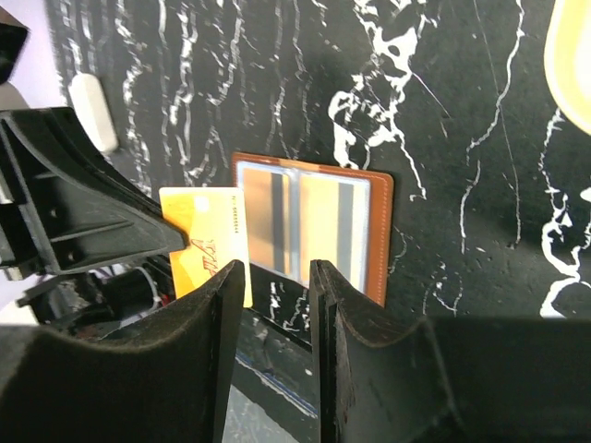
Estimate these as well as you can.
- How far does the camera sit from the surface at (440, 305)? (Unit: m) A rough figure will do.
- 0.23 metres
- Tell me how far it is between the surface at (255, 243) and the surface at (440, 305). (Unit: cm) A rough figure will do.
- 16 centimetres
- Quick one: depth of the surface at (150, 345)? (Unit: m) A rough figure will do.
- 0.06 metres
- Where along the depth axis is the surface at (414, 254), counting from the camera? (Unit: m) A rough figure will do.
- 0.23 metres
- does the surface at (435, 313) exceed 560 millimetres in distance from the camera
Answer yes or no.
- no
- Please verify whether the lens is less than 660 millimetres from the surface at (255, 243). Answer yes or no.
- yes
